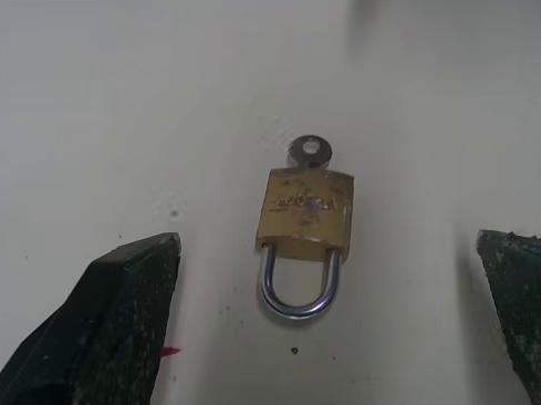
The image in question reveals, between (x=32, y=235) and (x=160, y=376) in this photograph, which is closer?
(x=160, y=376)

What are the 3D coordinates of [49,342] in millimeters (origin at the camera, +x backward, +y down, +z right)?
(-63, 20, -32)

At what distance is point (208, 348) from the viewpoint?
103mm

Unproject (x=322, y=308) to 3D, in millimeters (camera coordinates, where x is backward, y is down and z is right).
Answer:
(-102, 25, 12)

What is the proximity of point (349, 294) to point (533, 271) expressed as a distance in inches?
1.69

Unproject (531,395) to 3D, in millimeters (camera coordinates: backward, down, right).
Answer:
(-77, 36, 48)

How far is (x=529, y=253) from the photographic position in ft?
0.259

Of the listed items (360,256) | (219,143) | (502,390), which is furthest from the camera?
(219,143)

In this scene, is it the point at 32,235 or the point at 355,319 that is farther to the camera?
the point at 32,235

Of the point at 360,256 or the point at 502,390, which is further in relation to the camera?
the point at 360,256

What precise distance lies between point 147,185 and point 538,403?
110mm

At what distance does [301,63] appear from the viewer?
0.158 m

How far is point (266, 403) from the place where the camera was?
3.74 inches

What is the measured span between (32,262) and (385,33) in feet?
0.462

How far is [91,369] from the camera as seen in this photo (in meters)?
0.063

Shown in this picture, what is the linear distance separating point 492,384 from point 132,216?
0.101 metres

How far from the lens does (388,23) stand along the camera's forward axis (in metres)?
0.166

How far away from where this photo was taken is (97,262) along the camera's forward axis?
7.9 cm

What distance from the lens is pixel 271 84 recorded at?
0.153 metres

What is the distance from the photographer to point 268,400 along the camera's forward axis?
95 mm

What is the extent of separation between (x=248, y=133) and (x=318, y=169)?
3.4 cm

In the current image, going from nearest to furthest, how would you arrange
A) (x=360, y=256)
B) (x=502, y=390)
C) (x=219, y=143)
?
(x=502, y=390) < (x=360, y=256) < (x=219, y=143)
